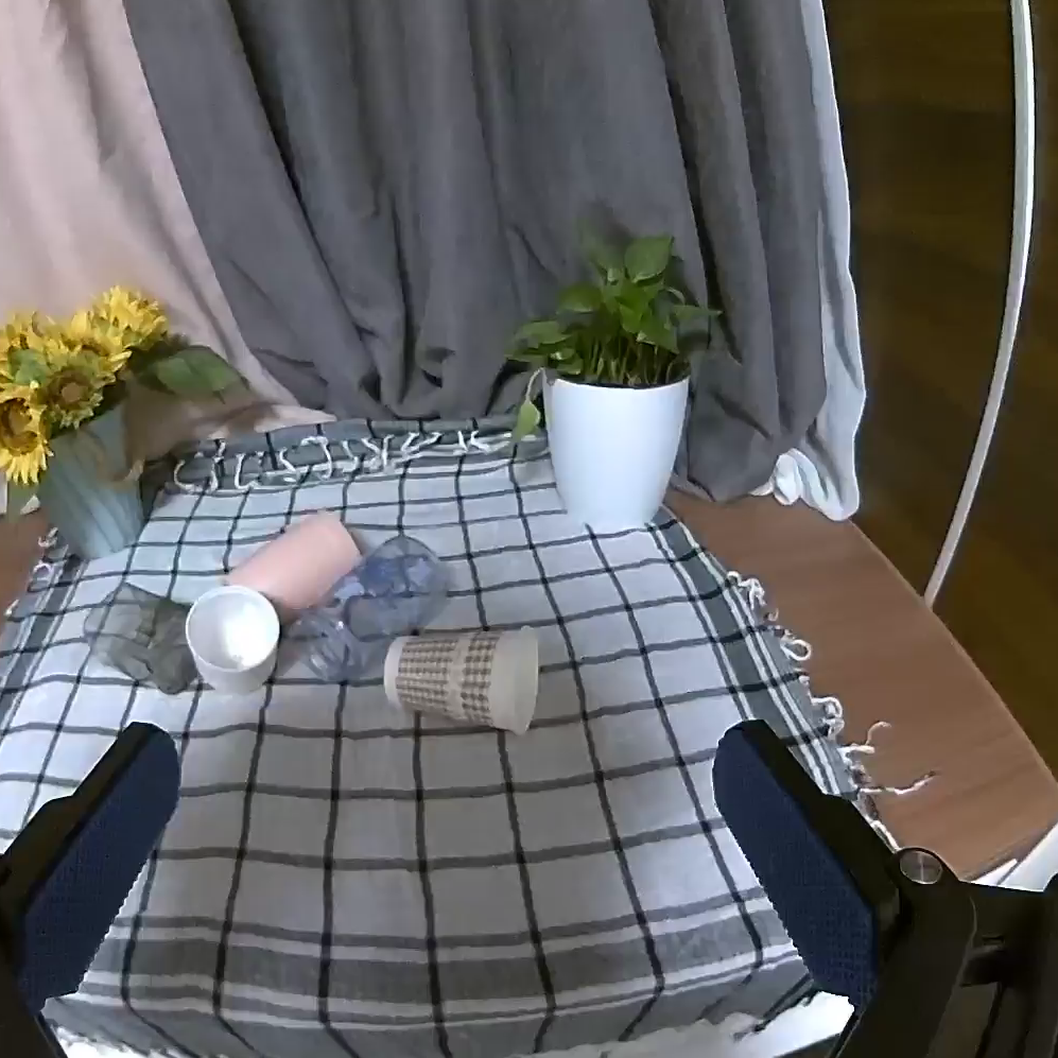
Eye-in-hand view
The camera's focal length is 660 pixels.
1. Which has the narrower real-world width, the white plant pot at (616, 439) or the paper cup at (480, 674)?
the paper cup
2. Which horizontal direction in the frame leads the paper cup at (480, 674) to the white cup at (232, 626)?
left
3. With the white plant pot at (616, 439) as the reference, is the white cup at (232, 626) to its left or right in the image?
left
4. Which vertical direction in the frame gets the white plant pot at (616, 439) over to the paper cup at (480, 674)?
down
5. For moving the white plant pot at (616, 439) to the white cup at (232, 626), state the direction in the image: up or down.
down
